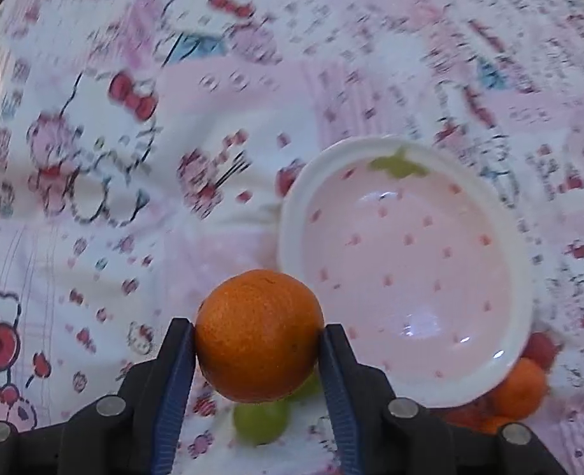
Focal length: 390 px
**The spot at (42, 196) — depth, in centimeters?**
21.9 cm

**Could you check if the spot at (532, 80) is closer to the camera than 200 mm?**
No

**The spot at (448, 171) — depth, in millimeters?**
303 mm

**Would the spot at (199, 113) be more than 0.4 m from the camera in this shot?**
No

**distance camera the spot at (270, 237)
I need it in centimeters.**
25.1 cm

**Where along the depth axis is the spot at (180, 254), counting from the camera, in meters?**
0.234 m

